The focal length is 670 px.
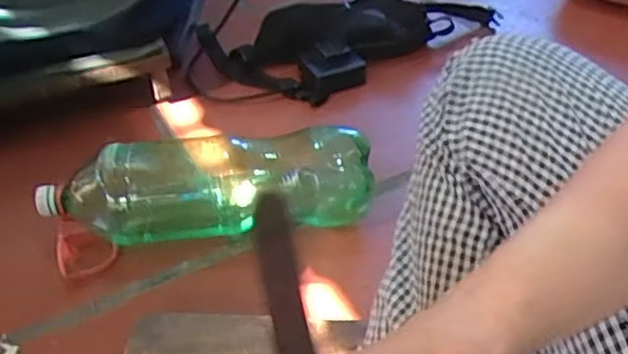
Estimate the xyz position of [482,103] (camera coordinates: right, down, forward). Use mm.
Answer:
(117, -51, 464)

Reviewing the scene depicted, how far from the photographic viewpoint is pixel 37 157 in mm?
788

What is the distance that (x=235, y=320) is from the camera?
571mm

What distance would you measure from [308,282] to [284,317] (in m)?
0.389

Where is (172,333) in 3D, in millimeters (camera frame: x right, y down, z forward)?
(-119, 131, 559)

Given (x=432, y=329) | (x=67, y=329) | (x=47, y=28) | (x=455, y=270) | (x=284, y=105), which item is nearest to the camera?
(x=432, y=329)

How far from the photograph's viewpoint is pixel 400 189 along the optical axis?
29.57 inches

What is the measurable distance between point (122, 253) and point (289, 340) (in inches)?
18.24

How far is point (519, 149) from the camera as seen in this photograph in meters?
0.432

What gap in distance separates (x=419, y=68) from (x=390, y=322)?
1.924ft

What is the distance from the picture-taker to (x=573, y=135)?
424mm

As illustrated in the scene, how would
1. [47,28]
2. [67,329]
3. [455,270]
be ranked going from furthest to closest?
[47,28] > [67,329] > [455,270]

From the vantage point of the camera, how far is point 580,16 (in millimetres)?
1096

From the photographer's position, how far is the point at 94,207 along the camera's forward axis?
26.72 inches

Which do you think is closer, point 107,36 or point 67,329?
point 67,329

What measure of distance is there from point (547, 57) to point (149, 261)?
42.8 cm

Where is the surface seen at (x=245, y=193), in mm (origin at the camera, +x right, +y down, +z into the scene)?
(-72, 18, 709)

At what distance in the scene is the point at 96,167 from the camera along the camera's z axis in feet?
2.206

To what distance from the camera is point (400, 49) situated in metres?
0.954

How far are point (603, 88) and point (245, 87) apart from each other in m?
0.505

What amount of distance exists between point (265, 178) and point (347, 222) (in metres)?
0.097

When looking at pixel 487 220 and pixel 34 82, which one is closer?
pixel 487 220

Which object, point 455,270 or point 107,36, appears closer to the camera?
point 455,270
